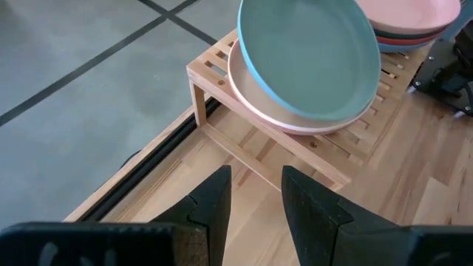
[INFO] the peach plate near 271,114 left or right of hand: right
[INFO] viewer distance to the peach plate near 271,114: 0.262 meters
